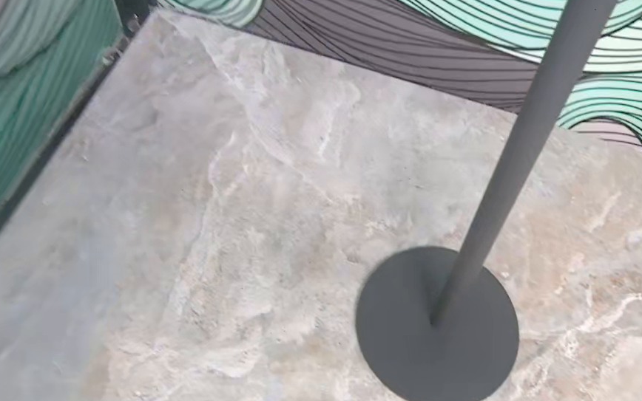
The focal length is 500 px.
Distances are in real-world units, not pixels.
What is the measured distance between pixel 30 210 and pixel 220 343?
0.179m

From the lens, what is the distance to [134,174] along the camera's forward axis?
1.594ft

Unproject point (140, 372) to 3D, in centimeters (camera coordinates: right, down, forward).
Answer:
(-11.9, 11.4, 38.3)

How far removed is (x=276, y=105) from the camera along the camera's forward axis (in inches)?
21.52

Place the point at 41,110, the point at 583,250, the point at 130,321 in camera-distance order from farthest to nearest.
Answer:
1. the point at 41,110
2. the point at 583,250
3. the point at 130,321

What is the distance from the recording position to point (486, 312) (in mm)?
411

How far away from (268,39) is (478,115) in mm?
255

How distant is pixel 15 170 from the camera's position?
0.525m

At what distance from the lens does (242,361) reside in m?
0.387

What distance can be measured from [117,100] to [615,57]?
1.640 ft

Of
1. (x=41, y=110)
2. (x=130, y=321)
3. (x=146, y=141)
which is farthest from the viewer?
(x=41, y=110)

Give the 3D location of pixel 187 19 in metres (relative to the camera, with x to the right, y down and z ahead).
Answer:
(-0.127, -0.174, 0.610)

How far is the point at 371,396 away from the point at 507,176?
7.73 inches

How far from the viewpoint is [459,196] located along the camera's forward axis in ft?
1.603

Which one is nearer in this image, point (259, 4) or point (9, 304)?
point (9, 304)

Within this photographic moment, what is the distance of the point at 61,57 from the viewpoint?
0.561m

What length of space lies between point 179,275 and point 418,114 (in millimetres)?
285

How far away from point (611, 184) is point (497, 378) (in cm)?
27.8

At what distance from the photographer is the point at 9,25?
0.499 meters

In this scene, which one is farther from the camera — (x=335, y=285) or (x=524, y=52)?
(x=524, y=52)

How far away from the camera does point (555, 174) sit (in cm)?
51.4

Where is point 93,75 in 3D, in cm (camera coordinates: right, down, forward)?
(-21.4, -11.3, 60.7)
